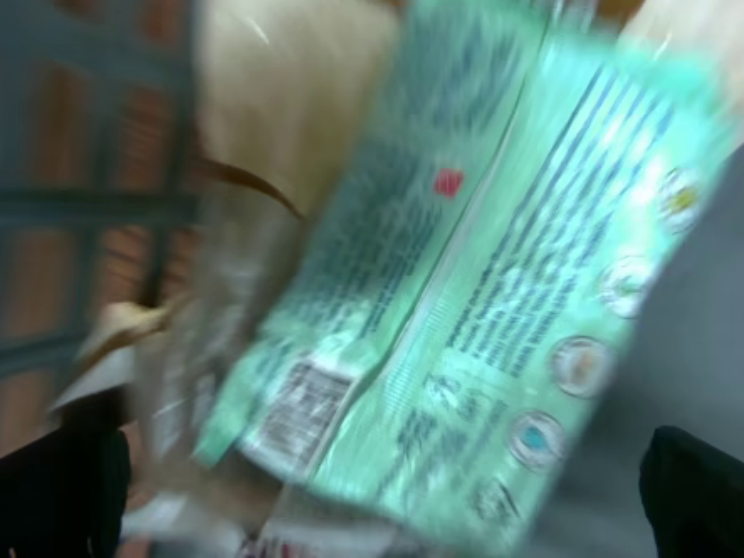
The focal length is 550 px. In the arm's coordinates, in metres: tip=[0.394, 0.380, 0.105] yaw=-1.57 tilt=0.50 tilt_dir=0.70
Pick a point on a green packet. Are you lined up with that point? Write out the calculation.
Green packet: pixel (419, 379)
Going straight down, the gripper lands at: (405, 411)
Gap right in the picture ~ 0.003 m
Gap up in the picture ~ 0.007 m
Picture right, in the arm's axes = (cos(yaw), sin(yaw)) = (cos(-1.57), sin(-1.57)) = (0.001, -1.000)
Picture up, in the arm's axes = (-sin(yaw), cos(yaw)) = (1.000, 0.001)
Move = gap right * picture right + gap up * picture up = 0.003 * (0.001, -1.000) + 0.007 * (1.000, 0.001) = (0.007, -0.003) m
New position = tip + move = (0.394, 0.380) + (0.007, -0.003) = (0.401, 0.377) m
Distance to move = sqrt(0.007**2 + (-0.003)**2) = 0.008 m
Lined up (within 0.02 m)? 0.008 < 0.02, so yes
